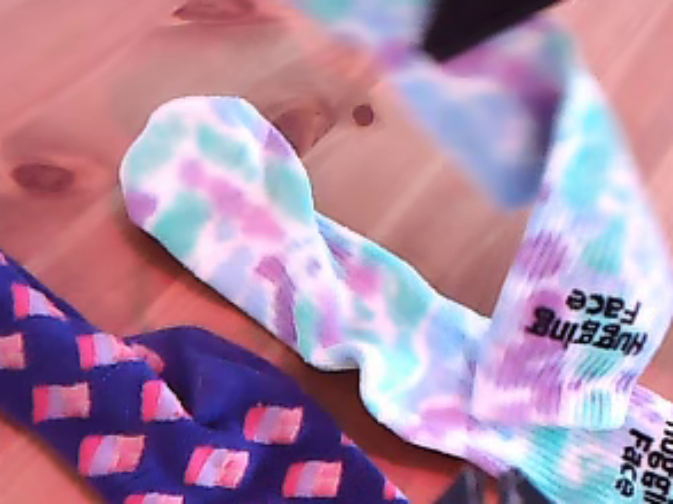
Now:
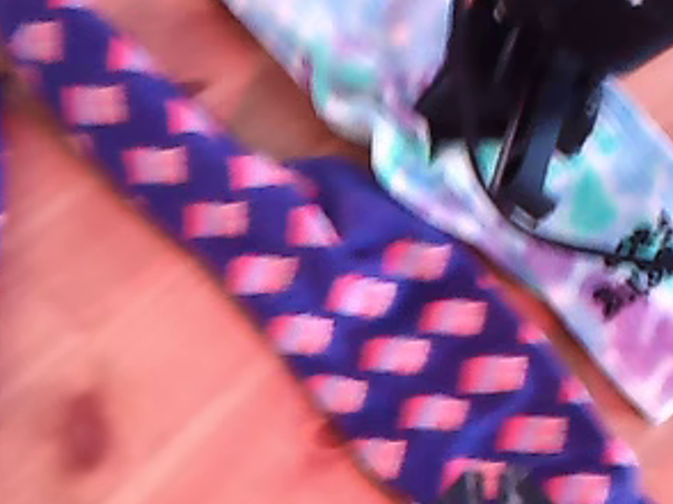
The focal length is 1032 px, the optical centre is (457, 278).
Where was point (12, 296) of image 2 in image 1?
out of view
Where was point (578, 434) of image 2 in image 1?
out of view
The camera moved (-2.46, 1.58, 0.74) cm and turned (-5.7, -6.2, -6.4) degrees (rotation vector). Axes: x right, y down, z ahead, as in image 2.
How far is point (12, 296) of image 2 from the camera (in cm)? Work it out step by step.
Same point in image 1: out of view, so can't triangulate
Estimated depth: about 36.0 cm
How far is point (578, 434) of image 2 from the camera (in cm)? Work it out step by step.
Same point in image 1: out of view, so can't triangulate
Estimated depth: about 38.1 cm
